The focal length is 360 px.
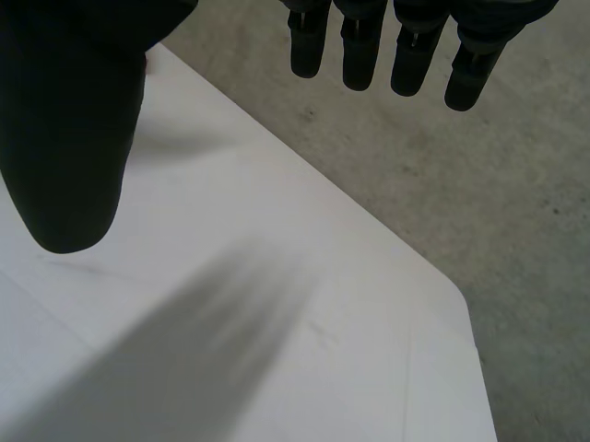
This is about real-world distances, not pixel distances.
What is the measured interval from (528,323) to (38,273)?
776 mm

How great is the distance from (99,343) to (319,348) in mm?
189

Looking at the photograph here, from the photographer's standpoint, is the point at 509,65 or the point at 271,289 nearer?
the point at 271,289

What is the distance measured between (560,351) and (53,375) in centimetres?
81.5

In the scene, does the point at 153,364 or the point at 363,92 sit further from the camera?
the point at 363,92

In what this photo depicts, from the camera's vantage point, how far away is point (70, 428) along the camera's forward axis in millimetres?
189

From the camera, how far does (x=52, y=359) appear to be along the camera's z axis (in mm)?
209

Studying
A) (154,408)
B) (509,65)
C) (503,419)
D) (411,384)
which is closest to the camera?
(154,408)

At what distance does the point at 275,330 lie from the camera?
0.326 m

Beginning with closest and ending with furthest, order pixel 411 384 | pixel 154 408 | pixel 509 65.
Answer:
pixel 154 408, pixel 411 384, pixel 509 65

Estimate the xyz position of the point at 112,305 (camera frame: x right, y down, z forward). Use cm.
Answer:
(-12.7, 6.2, 25.6)

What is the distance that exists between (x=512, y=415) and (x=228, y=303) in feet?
2.494

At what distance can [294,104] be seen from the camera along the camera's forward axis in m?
0.683

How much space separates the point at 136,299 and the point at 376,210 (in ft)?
1.705

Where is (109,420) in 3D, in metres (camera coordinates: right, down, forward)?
(-0.102, 0.114, 0.202)

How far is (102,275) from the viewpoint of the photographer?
0.268 metres

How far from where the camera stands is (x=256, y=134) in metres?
0.666

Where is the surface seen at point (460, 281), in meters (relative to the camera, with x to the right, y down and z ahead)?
(0.324, 0.122, 0.694)

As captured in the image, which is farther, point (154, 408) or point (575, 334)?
point (575, 334)

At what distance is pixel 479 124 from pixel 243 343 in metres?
0.528

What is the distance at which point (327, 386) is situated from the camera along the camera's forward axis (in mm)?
310

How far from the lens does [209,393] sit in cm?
24.7

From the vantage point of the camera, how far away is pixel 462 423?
38.3cm
